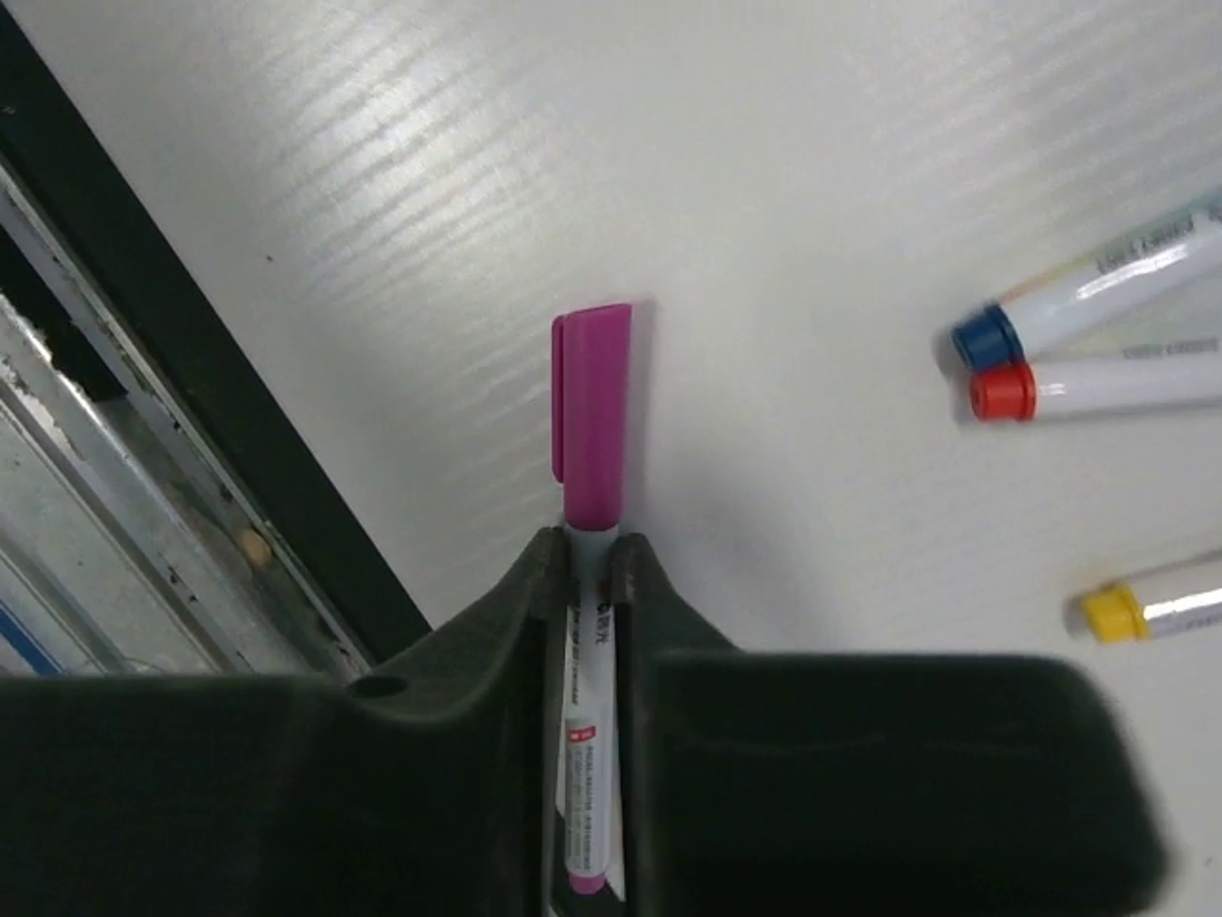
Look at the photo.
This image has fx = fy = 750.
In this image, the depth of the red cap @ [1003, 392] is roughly 12.3 centimeters.
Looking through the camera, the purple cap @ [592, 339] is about 12.6 centimeters away.
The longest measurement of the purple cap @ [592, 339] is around 4.1 centimeters.
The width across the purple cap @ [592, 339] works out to 1.3 centimeters.
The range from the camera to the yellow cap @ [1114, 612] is 13.6 centimeters.
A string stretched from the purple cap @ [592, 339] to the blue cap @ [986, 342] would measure 6.4 centimeters.
